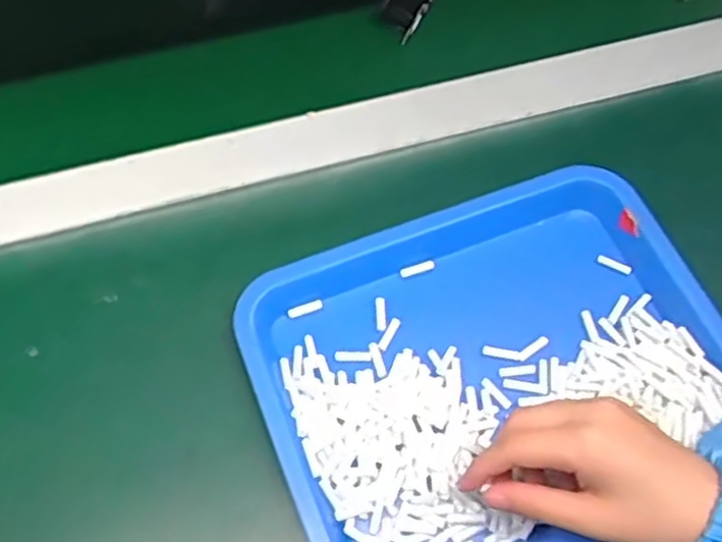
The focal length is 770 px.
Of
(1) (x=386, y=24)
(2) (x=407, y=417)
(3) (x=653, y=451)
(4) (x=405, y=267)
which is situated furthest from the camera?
(1) (x=386, y=24)

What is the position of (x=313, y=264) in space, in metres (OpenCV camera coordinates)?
(-0.032, -0.004, 0.507)

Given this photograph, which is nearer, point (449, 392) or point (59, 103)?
point (449, 392)

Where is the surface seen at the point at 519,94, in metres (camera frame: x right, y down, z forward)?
(0.126, -0.141, 0.614)

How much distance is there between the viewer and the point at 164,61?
0.649m

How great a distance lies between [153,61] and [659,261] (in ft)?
1.423

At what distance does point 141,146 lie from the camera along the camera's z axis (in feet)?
2.245

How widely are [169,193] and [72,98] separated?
0.546 ft

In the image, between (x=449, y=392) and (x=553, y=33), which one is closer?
(x=449, y=392)

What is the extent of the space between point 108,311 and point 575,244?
326mm

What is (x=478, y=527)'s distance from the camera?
1.460 feet

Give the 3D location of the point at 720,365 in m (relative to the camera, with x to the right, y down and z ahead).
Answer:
(0.225, 0.059, 0.483)

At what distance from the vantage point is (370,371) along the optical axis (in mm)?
490

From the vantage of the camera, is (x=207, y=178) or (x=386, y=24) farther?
(x=386, y=24)

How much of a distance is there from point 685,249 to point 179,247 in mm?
357

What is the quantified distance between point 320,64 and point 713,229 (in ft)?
1.094

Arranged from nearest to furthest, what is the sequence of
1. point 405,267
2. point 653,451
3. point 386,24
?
point 653,451 → point 405,267 → point 386,24

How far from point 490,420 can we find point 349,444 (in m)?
0.089

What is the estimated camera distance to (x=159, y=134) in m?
0.678

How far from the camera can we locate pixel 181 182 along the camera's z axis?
56.4cm

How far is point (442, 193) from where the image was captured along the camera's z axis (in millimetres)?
585

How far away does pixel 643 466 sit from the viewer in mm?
387

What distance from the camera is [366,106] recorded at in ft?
1.940
